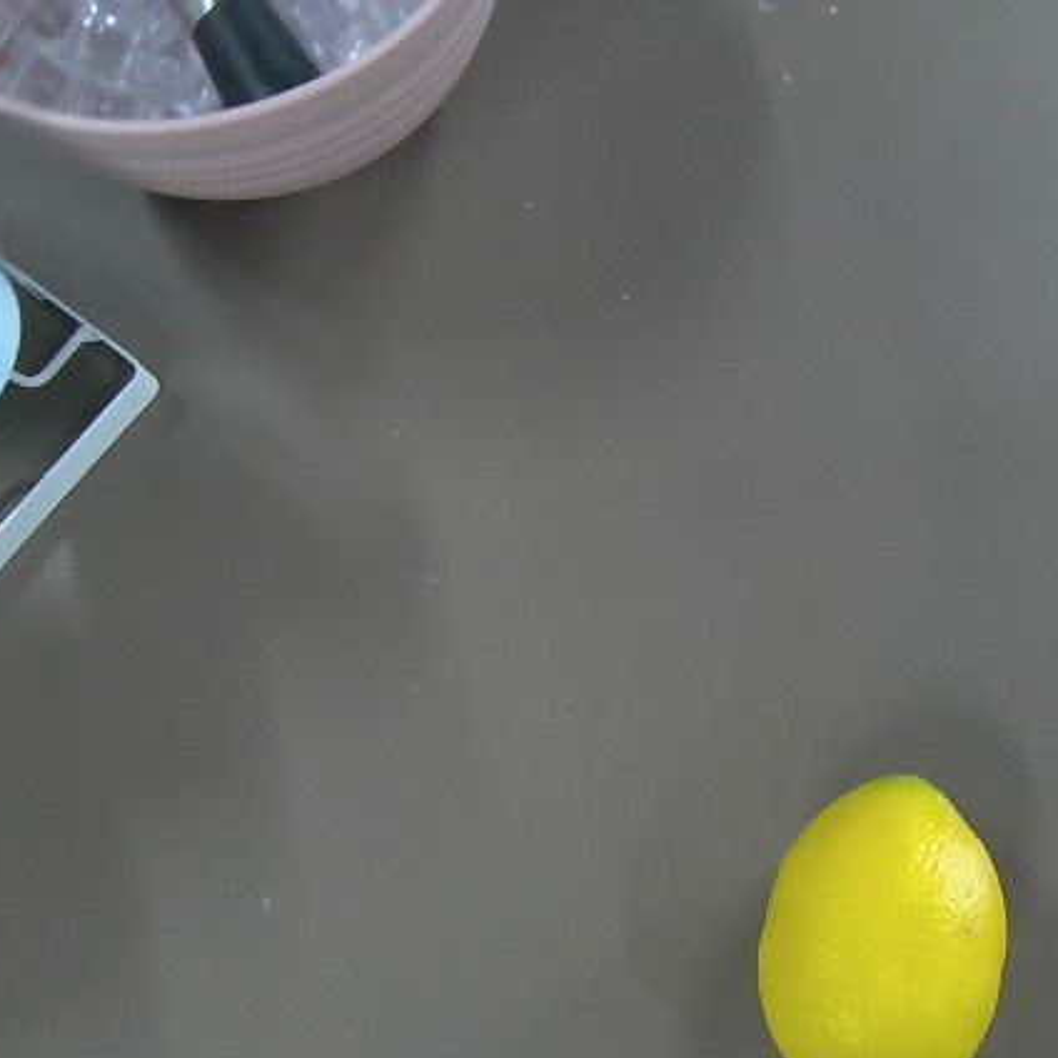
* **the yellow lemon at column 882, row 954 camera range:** 30.3 cm
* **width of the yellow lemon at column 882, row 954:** 7.7 cm
